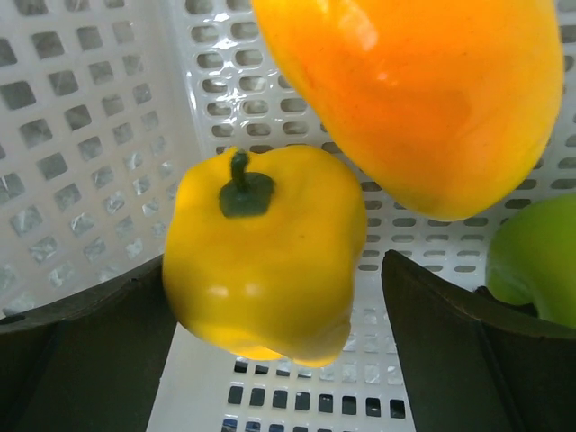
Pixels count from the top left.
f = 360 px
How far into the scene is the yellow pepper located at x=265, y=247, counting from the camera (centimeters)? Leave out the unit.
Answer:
10.8
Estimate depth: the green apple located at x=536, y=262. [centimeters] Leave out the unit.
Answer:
11.2
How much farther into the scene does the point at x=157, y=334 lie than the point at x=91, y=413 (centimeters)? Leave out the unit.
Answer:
3.6
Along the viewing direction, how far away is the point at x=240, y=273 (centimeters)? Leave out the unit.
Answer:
10.4
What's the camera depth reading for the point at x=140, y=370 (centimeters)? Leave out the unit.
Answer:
10.7
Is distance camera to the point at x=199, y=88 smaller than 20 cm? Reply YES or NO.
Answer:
YES
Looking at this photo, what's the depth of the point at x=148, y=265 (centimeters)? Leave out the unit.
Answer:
12.1
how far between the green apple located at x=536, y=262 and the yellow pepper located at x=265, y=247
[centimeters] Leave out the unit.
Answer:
8.7
